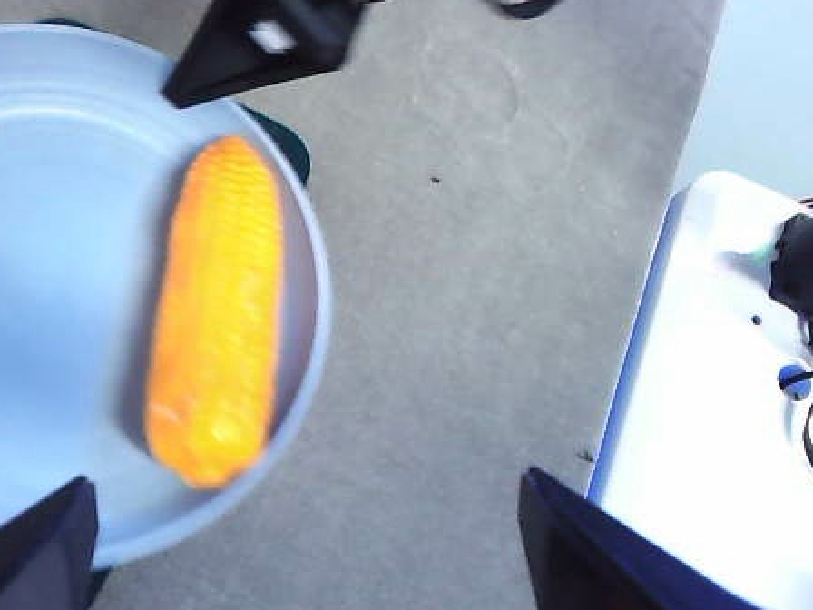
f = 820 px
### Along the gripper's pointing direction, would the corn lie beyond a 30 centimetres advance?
No

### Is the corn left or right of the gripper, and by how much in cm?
4 centimetres left

